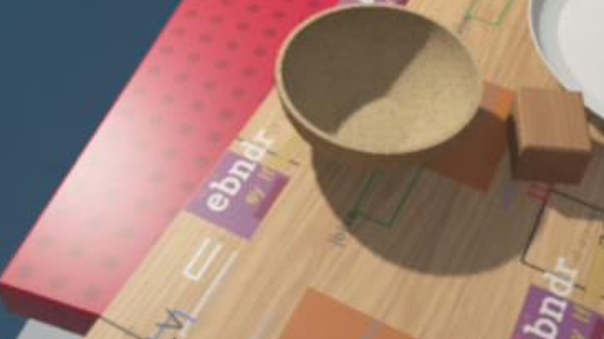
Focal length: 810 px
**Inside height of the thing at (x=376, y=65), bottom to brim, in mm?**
around 40 millimetres

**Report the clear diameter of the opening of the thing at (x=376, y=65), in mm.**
around 96 millimetres

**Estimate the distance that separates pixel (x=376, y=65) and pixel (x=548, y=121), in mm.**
around 96 millimetres

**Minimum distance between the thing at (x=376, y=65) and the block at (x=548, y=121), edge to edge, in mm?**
around 22 millimetres

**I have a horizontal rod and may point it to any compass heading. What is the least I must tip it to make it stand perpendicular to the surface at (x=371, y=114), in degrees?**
around 90°

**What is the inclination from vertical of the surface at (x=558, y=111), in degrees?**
around 90°

